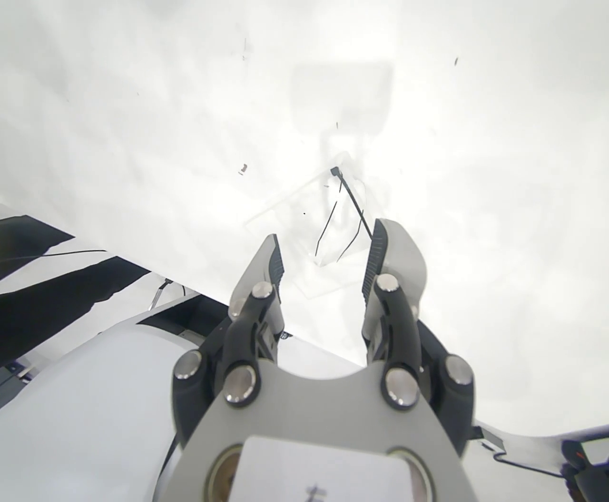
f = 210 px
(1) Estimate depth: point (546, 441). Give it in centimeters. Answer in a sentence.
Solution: In camera coordinates, point (546, 441) has a depth of 143 centimeters.
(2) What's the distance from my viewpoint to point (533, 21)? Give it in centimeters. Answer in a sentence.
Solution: The range from the camera to point (533, 21) is 11 centimeters.
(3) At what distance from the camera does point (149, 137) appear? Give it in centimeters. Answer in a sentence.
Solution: Along the camera's viewing axis, point (149, 137) is 19 centimeters out.
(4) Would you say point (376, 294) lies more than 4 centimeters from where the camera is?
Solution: yes
